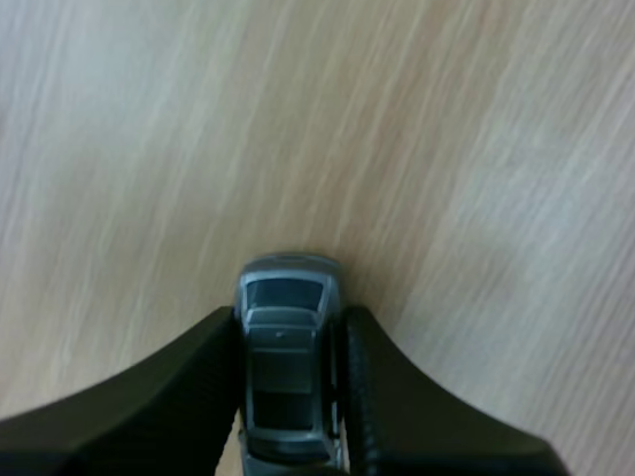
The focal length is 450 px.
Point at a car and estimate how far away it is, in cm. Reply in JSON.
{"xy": [289, 295], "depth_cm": 10.4}
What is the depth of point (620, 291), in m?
0.120
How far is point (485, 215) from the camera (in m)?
0.119
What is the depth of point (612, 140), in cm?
11.2
